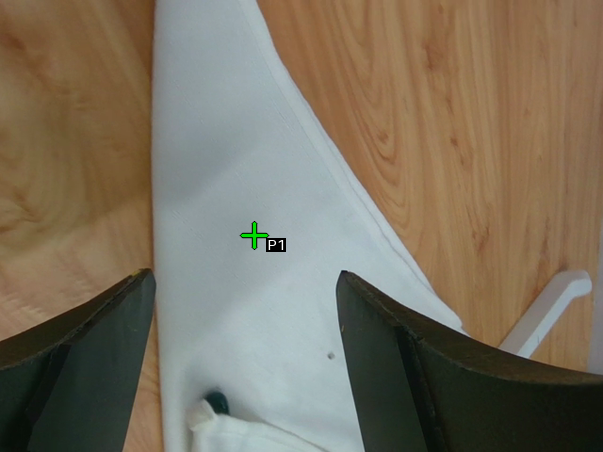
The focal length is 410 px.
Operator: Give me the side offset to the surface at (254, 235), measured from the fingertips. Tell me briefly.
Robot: Something like 0.4 centimeters right.
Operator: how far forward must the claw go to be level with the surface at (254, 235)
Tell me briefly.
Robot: Something like 5.8 centimeters.
